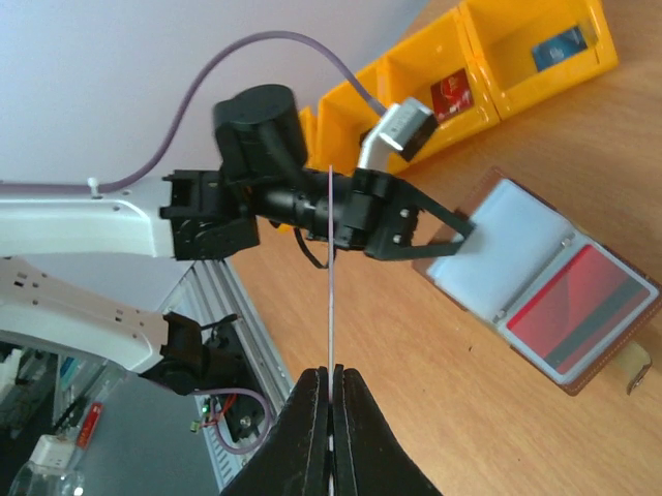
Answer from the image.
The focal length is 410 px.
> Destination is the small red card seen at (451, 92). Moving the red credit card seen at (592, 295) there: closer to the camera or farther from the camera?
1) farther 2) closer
1)
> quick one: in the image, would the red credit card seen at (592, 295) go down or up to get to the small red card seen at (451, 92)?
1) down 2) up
2)
